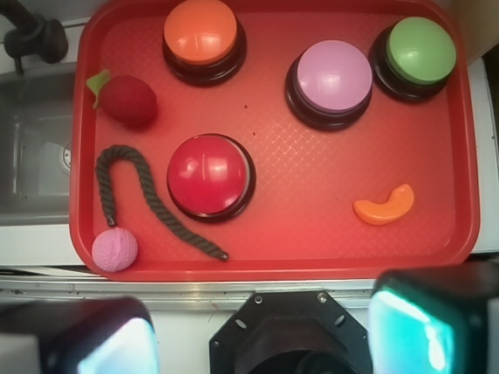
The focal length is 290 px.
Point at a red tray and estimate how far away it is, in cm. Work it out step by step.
Pixel: (299, 230)
Endpoints: (73, 140), (474, 140)
Apparent size = 474 − 73 = 401 px
True size ≈ 40.8 cm
Depth = focal length × true size / apparent size = 290 × 40.8 / 401 = 29.5 cm
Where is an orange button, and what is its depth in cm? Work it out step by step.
Pixel: (201, 26)
Endpoints: (164, 32), (235, 32)
Apparent size = 235 − 164 = 71 px
True size ≈ 6.9 cm
Depth = focal length × true size / apparent size = 290 × 6.9 / 71 = 28.2 cm
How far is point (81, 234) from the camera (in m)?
0.275
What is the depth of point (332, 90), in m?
0.262
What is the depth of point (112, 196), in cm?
28.7
